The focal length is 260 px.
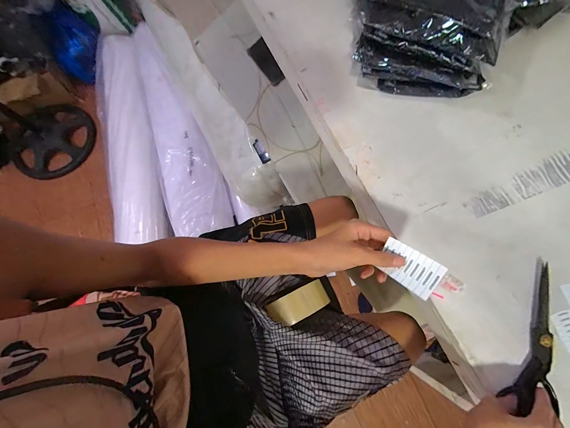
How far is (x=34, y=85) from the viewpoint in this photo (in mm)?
1279

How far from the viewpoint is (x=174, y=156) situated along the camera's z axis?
1.23m

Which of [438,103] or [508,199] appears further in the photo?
[438,103]

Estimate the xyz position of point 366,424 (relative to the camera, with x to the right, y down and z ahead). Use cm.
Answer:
(34.5, 89.3, 108.4)

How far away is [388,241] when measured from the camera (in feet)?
1.07

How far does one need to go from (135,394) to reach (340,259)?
261 millimetres

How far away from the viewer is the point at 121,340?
255mm

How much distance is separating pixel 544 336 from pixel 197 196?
1.15 metres

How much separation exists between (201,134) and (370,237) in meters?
1.10

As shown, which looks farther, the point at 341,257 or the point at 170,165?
the point at 170,165

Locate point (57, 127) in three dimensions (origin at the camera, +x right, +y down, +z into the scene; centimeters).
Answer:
(-131.8, -49.9, 148.1)

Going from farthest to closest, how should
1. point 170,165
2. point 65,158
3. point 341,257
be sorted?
1. point 65,158
2. point 170,165
3. point 341,257

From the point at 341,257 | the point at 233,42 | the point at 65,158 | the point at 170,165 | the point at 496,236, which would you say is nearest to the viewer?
the point at 341,257

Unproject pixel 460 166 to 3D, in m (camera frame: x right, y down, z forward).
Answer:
(0.322, -0.087, 0.468)

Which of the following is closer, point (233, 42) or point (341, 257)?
point (341, 257)

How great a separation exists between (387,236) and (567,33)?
61.5 centimetres

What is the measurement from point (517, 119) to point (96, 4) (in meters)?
1.82

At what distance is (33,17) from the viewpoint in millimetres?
1362

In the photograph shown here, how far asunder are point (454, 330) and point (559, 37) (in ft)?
2.04

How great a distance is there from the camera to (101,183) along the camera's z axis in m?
1.52

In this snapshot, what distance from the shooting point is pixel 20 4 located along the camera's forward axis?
4.291ft

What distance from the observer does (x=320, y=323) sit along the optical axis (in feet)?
1.64

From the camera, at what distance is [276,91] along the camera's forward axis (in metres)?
0.84
